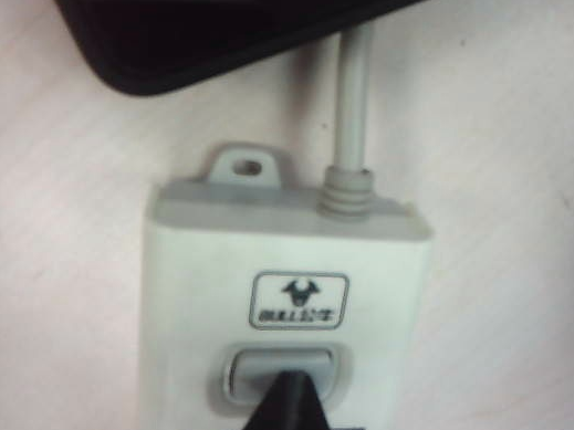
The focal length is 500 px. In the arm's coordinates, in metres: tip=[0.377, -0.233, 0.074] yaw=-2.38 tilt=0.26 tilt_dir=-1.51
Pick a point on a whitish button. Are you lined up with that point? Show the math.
Whitish button: at (254, 371)
Spot straight below the gripper: (291, 359)
Gap right in the image ≈ -0.008 m
Gap up in the image ≈ -0.002 m
Image right, in the arm's axes = (cos(yaw), sin(yaw)) = (cos(-2.38), sin(-2.38)) = (-0.724, -0.690)
Image up, in the arm's axes = (-sin(yaw), cos(yaw)) = (0.690, -0.724)
Move = gap right × image right + gap up × image up = -0.008 × (-0.724, -0.690) + (-0.002) × (0.690, -0.724) = (0.004, 0.007) m
Goal = tip + move = (0.377, -0.233) + (0.004, 0.007) = (0.381, -0.226) m
Length of the move = √(0.004² + 0.007²) = 0.008 m
Lined up (within 0.02 m)? 0.008 < 0.02, so yes
